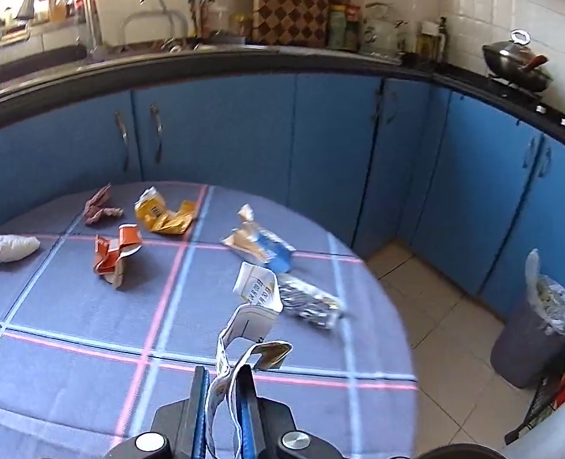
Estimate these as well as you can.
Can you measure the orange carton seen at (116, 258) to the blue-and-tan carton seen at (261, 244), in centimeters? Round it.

Straight line: 16 cm.

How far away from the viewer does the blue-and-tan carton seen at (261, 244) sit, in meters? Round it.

I'd estimate 0.38 m.

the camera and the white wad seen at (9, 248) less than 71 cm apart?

Yep

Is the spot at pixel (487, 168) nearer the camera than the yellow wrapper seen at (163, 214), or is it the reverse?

The yellow wrapper seen at (163, 214).

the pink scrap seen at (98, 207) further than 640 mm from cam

Nope

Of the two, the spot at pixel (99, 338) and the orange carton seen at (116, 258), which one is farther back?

The orange carton seen at (116, 258), it's more distant.

